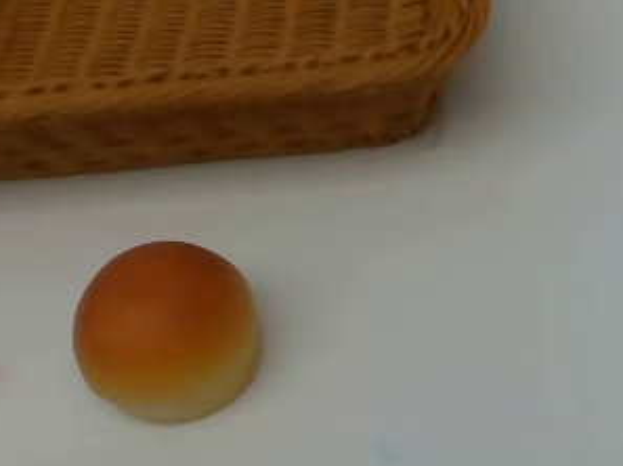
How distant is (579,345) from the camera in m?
0.45

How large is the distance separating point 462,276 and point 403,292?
0.078 ft

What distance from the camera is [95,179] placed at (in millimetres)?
573

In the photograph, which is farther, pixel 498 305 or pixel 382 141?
pixel 382 141

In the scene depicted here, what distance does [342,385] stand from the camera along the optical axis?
1.522 ft

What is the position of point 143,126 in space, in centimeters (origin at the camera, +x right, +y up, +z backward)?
(-6.8, 4.3, -52.5)

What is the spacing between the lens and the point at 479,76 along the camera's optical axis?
56.5cm

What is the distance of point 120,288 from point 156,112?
0.08 m

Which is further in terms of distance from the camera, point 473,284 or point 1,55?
point 1,55

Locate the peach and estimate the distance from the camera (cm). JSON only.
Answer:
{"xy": [166, 332], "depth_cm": 44.2}

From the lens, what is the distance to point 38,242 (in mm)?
552

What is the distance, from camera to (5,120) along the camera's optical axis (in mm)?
509

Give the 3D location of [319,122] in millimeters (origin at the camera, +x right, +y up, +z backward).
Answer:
(3, 45, -520)

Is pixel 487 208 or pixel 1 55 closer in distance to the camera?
pixel 487 208

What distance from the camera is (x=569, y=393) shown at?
1.440 feet

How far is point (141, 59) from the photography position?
62.1 centimetres

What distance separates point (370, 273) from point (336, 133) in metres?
0.07

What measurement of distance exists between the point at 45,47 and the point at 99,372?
246 millimetres
